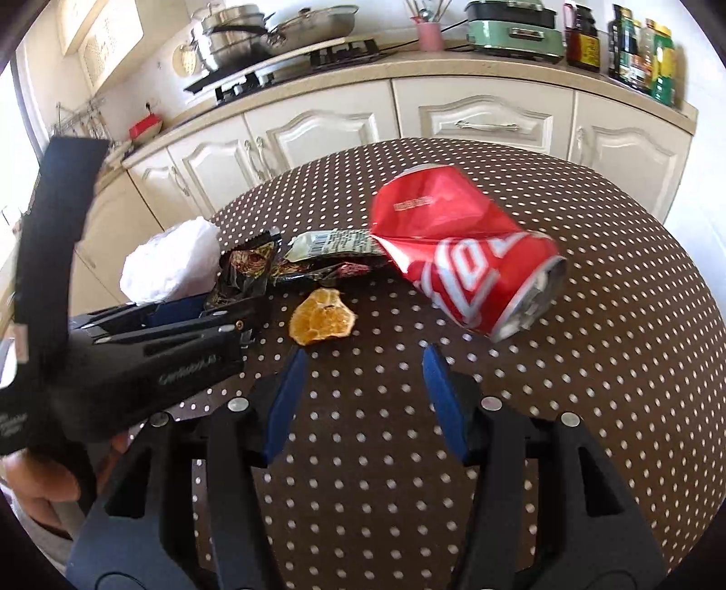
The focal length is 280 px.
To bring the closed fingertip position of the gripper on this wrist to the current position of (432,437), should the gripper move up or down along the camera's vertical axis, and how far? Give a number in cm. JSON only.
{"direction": "down", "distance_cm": 3.4}

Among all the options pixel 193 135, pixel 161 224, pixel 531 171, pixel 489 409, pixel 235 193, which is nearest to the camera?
pixel 489 409

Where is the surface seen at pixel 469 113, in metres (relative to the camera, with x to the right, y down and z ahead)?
(0.223, -0.354, 0.491)

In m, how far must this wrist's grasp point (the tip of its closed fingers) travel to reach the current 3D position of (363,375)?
0.015

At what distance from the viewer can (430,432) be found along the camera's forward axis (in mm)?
111

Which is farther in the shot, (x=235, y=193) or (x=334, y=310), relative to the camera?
(x=235, y=193)

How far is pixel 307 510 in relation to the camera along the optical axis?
0.093 m

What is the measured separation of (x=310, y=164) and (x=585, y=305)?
1.060ft

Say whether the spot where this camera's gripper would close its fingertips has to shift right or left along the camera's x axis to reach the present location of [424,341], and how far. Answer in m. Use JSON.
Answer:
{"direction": "right", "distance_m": 0.030}

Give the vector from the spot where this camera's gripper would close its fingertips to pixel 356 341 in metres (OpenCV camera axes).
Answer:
(-0.006, -0.003, 0.023)

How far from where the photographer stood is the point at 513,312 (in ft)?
0.337

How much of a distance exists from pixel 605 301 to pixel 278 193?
31.5 cm

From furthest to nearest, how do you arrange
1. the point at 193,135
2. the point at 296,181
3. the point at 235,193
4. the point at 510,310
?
1. the point at 235,193
2. the point at 193,135
3. the point at 296,181
4. the point at 510,310

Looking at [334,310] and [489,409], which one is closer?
[489,409]

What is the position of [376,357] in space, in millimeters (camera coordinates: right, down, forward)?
(6, 41, 143)

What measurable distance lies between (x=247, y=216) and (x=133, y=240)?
3.957 feet

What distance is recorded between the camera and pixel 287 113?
1.945 ft

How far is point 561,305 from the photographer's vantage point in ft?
0.445

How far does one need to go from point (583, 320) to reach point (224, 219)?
13.32 inches

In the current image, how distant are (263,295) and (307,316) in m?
0.036

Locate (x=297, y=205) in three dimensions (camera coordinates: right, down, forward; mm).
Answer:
(-66, -72, 262)

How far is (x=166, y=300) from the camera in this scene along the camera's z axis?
0.148m

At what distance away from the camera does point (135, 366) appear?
0.204 ft

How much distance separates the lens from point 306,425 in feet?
0.405

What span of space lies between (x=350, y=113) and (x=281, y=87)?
18.3cm

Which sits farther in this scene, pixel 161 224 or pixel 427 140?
pixel 161 224

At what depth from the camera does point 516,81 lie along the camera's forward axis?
397 mm
